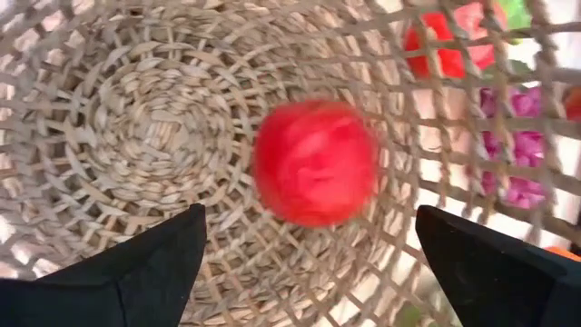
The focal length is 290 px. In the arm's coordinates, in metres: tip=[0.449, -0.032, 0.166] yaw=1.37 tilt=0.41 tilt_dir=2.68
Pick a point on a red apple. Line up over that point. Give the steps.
Red apple: pixel (316, 163)
Spot straight below the gripper: (290, 198)
Offset right in the picture ≈ 0.016 m
Offset up in the picture ≈ 0.024 m
Picture right, in the arm's axes = (cos(yaw), sin(yaw)) = (cos(1.37), sin(1.37)) = (0.199, 0.980)
Picture up, in the arm's axes = (-sin(yaw), cos(yaw)) = (-0.980, 0.199)
Move = offset right * picture right + offset up * picture up = 0.016 * (0.199, 0.980) + 0.024 * (-0.980, 0.199) = (-0.020, 0.020) m
New position = tip + move = (0.449, -0.032) + (-0.020, 0.020) = (0.429, -0.012) m
Distance to move = sqrt((-0.020)^2 + 0.020^2) = 0.028 m
Lined up before moving (within 0.02 m)? 0.028 >= 0.02, so no
